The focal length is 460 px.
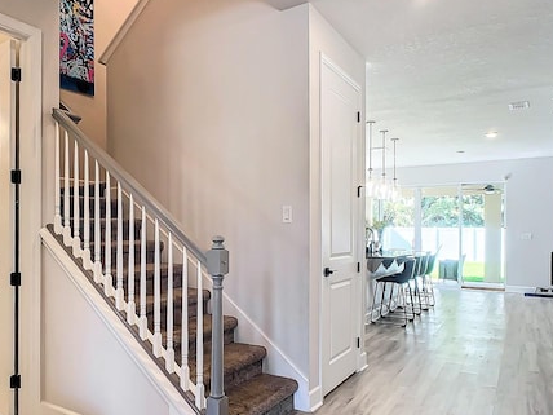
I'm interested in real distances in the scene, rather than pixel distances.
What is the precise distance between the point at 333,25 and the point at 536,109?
12.1 feet

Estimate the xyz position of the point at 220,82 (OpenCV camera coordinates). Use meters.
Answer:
(-0.43, -0.94, 3.47)

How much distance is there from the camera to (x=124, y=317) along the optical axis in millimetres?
2407

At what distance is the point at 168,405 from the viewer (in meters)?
2.16

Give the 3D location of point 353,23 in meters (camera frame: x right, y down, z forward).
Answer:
(0.55, -1.34, 3.46)

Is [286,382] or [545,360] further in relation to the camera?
[545,360]

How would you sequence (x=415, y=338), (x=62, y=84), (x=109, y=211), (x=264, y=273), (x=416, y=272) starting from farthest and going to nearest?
(x=416, y=272), (x=415, y=338), (x=62, y=84), (x=264, y=273), (x=109, y=211)

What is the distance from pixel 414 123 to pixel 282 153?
3.97 m

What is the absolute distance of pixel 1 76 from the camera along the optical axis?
2.78 m

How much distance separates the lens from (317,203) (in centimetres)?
315

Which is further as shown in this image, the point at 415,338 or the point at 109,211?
the point at 415,338

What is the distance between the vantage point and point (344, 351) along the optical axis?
362 cm

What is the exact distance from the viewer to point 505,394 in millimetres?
3463

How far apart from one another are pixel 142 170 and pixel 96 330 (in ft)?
5.75

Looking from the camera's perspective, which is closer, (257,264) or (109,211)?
(109,211)

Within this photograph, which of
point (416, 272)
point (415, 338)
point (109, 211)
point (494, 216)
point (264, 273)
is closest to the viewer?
point (109, 211)

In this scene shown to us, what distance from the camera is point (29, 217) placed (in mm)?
2705

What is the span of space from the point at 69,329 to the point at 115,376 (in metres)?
0.46

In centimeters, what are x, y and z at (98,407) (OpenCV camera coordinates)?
(-99, 112, 242)

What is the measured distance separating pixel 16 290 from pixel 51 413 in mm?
787

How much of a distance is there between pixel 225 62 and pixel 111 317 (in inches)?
81.1

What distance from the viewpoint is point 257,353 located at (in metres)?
3.06

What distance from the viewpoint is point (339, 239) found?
3538 millimetres
